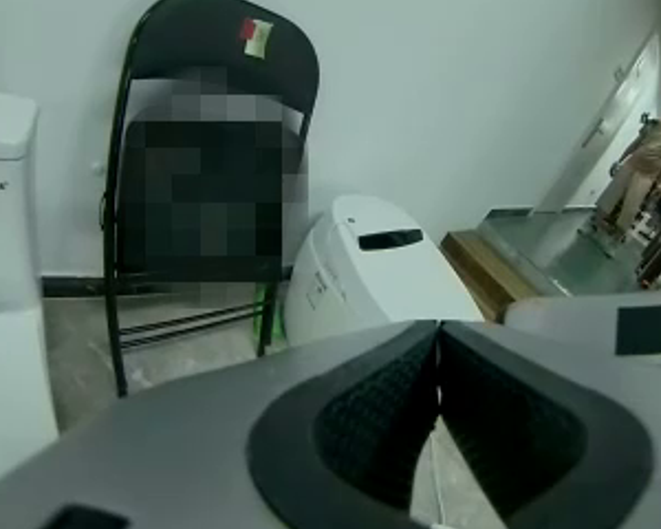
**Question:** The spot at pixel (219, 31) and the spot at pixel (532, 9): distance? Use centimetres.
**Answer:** 124.1

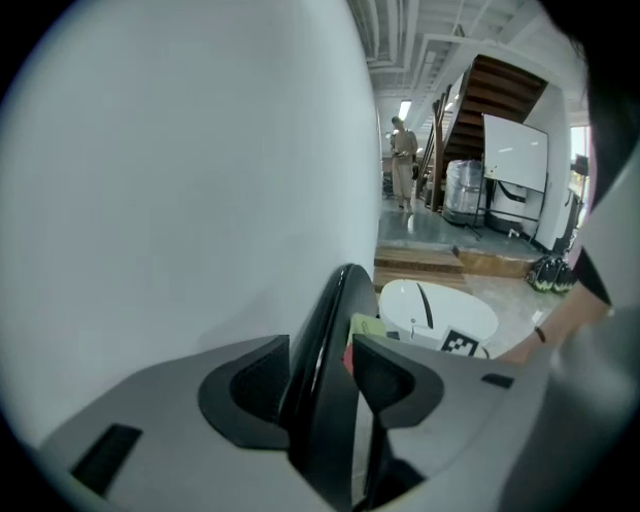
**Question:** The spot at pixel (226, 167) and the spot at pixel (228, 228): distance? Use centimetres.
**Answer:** 3.3

